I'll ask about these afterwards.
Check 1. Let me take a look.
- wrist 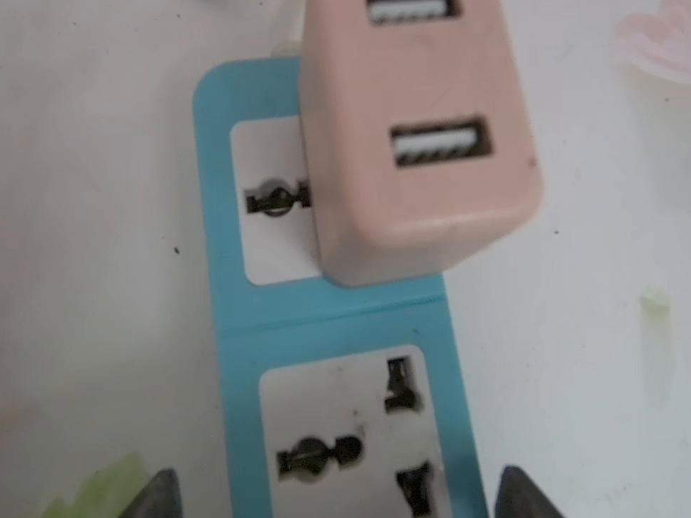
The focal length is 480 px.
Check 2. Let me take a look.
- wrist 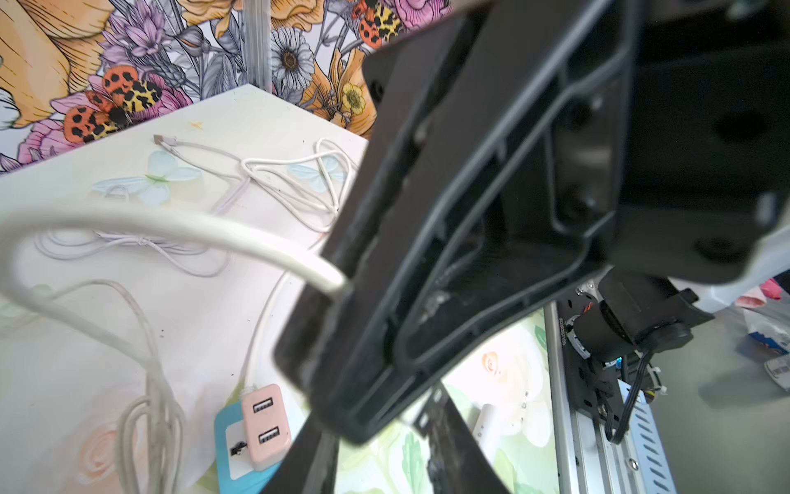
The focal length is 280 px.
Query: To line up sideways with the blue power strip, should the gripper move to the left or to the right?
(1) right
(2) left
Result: (2)
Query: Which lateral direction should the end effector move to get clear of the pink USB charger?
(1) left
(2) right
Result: (2)
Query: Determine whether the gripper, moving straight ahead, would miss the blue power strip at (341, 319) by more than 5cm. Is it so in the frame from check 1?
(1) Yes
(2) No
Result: (2)
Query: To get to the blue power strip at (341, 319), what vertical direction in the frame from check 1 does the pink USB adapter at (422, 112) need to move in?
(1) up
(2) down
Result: (2)
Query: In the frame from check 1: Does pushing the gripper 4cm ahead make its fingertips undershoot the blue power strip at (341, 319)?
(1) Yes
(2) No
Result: (2)
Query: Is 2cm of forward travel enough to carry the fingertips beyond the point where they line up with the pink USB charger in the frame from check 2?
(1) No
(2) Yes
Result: (1)
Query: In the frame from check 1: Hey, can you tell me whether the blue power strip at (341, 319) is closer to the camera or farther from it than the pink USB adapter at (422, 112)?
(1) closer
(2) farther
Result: (2)
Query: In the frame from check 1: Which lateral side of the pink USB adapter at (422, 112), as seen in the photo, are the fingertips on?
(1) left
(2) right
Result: (1)
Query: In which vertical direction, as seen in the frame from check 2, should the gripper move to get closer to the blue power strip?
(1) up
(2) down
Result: (2)
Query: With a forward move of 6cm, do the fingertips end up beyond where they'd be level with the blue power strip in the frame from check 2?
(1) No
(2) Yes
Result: (2)
